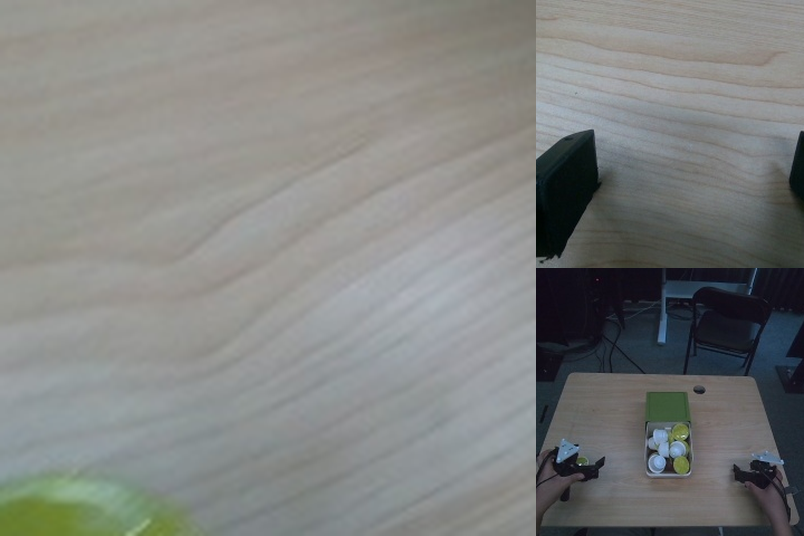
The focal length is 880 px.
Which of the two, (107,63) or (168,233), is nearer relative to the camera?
(168,233)

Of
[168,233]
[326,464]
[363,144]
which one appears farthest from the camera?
[363,144]

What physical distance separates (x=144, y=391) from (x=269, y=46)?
11.0cm

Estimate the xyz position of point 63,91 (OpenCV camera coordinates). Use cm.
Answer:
(-5.4, -4.6, 22.8)

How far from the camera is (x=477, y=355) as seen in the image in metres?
0.193

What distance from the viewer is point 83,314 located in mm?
191

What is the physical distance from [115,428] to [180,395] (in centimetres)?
1.5

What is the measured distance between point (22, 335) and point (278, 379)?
5.5 cm

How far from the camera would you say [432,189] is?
0.218 meters

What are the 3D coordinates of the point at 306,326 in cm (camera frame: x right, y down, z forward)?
(0.8, 1.2, 19.3)

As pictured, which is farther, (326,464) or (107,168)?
(107,168)

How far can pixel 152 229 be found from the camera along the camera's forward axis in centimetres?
20.5

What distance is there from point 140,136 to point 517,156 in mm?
97

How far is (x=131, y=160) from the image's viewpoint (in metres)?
0.216

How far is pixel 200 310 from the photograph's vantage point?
0.194 metres

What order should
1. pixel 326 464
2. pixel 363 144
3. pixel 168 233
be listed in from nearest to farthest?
pixel 326 464 < pixel 168 233 < pixel 363 144

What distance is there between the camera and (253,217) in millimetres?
209

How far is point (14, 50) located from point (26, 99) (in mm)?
19

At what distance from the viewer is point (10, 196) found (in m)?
0.207

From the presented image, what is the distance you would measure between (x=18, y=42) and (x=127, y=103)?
0.039 m

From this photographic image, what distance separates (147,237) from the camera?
204 millimetres

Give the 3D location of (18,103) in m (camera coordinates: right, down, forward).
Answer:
(-0.065, -0.043, 0.224)

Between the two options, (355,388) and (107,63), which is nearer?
(355,388)
